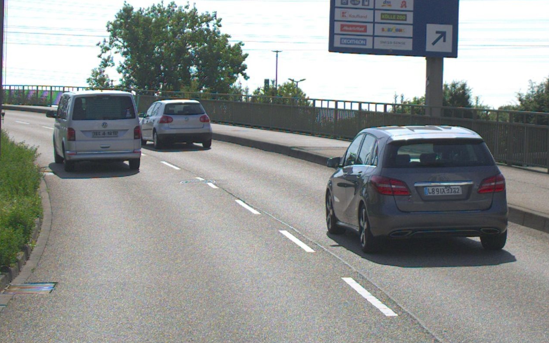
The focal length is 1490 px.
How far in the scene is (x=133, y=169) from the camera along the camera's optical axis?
36.7m

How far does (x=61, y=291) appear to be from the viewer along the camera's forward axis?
14749 millimetres

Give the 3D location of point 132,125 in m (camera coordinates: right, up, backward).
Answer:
(-3.35, 1.08, -35.07)

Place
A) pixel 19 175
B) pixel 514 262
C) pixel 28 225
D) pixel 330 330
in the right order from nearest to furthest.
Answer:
pixel 330 330, pixel 514 262, pixel 28 225, pixel 19 175

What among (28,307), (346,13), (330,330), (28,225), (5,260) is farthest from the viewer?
(346,13)

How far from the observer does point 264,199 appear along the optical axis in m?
27.6

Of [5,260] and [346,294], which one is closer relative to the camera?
[346,294]

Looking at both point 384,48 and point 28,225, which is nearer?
point 28,225

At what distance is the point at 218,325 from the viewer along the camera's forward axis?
12122 millimetres

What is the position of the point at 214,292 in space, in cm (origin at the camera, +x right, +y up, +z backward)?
(-59, -118, -1457)

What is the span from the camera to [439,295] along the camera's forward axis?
1431 cm

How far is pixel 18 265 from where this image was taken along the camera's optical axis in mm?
15995

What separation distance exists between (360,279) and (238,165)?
21673 mm

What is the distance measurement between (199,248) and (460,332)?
7.94m

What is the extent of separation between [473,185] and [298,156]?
2288 centimetres

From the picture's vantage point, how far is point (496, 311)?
13288 mm

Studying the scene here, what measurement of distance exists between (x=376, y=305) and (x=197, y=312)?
5.66 feet

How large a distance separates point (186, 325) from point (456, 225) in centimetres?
572

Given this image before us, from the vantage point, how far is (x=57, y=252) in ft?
62.5

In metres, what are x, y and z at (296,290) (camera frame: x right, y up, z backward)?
(0.22, -1.17, -14.75)

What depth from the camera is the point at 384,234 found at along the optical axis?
56.8ft

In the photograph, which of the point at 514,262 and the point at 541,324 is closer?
the point at 541,324

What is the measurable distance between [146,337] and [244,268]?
553 cm
